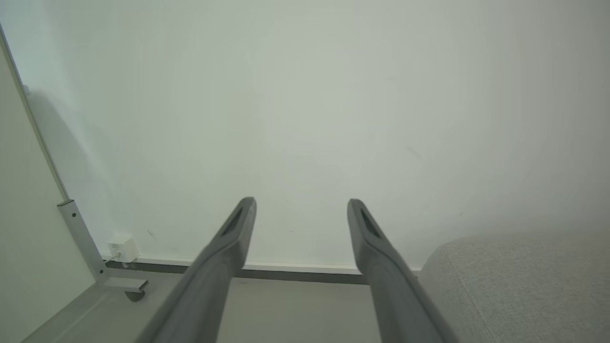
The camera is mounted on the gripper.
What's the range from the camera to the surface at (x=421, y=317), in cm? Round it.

6 centimeters, roughly.

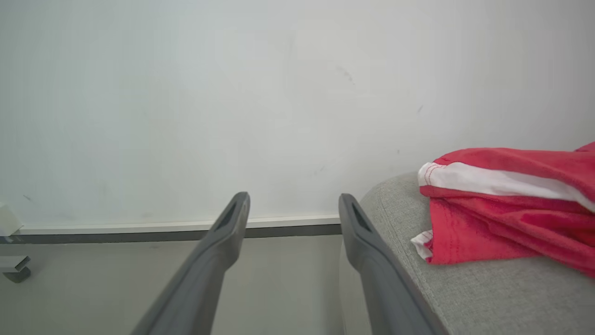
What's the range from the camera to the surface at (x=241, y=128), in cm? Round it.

51 centimeters, roughly.

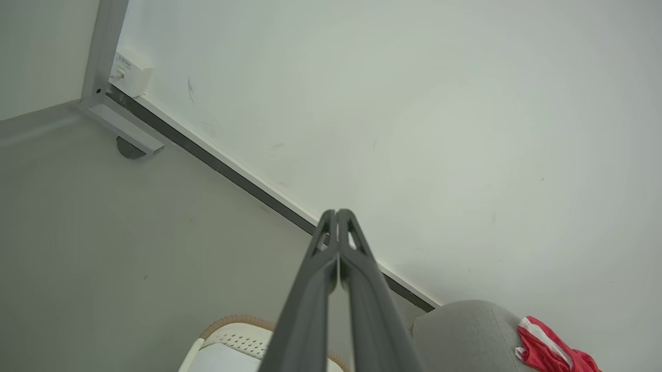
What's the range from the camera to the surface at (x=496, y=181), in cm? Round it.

69 centimeters, roughly.

